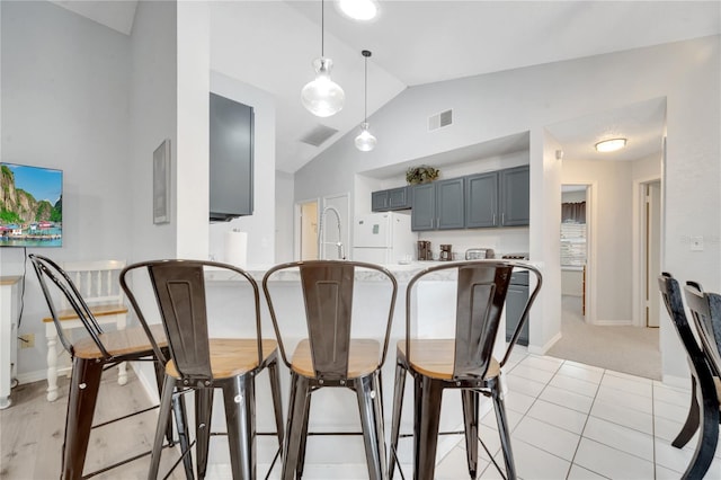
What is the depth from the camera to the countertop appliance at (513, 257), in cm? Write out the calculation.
Opposite edges: (501, 256), (528, 256)
Physical size across the view ≈ 35.0 cm
Size in pixels = 528 - 501 = 27 px
Focal length ≈ 300 px
Depth = focal length × physical size / size in pixels = 300 × 35.0 / 27 = 388.9 cm
